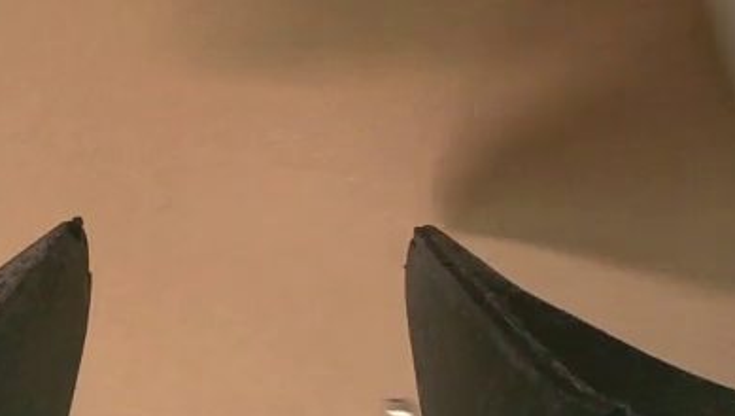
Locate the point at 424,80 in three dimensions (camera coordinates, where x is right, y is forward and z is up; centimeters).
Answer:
(1.0, 14.7, 2.3)

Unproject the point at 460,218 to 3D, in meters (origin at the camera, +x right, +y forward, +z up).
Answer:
(0.017, 0.160, -0.002)

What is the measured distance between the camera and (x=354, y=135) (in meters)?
0.159

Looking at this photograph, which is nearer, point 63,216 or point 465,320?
point 465,320

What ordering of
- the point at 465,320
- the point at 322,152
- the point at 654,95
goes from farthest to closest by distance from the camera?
the point at 322,152 > the point at 654,95 > the point at 465,320

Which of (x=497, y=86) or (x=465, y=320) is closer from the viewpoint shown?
(x=465, y=320)

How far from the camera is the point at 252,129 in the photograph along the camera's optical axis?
0.552ft

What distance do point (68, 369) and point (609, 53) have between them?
0.100 meters

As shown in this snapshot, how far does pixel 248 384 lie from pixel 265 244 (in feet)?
0.149

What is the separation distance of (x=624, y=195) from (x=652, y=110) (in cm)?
1.6

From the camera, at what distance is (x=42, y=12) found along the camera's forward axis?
0.177 meters

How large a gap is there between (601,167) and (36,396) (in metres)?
0.097

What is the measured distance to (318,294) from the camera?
7.25 inches

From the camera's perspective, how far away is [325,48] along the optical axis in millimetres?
152

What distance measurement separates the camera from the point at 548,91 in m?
0.140

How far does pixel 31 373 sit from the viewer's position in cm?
10.6

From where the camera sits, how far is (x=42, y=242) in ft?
0.409

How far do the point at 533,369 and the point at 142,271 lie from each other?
0.139m

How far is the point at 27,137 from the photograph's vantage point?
201 millimetres

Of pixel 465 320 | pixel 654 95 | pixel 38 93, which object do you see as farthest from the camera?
pixel 38 93

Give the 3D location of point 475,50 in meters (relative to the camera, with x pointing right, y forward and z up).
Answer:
(0.018, 0.141, 0.027)

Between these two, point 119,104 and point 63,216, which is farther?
point 63,216
